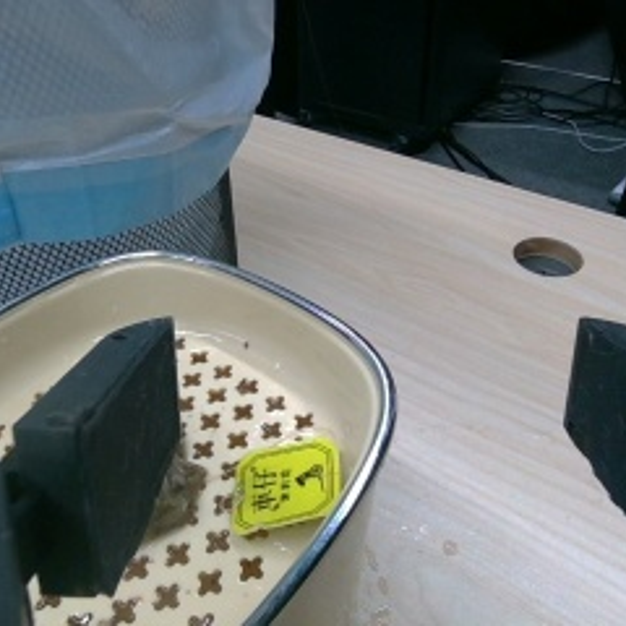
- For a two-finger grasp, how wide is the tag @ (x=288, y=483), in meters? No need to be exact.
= 0.03
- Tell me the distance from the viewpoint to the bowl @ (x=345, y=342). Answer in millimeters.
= 180
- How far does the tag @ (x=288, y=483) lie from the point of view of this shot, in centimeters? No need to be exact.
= 16
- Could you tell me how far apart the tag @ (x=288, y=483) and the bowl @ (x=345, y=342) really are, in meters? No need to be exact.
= 0.05
